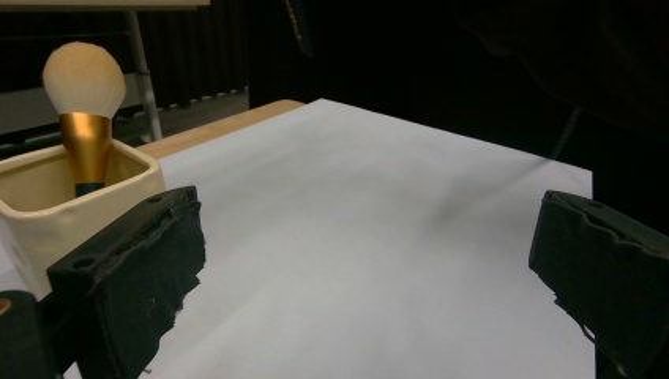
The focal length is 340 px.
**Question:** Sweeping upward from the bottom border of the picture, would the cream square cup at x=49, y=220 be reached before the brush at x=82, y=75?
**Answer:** yes

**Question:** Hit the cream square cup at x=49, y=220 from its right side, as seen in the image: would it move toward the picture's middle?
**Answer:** no

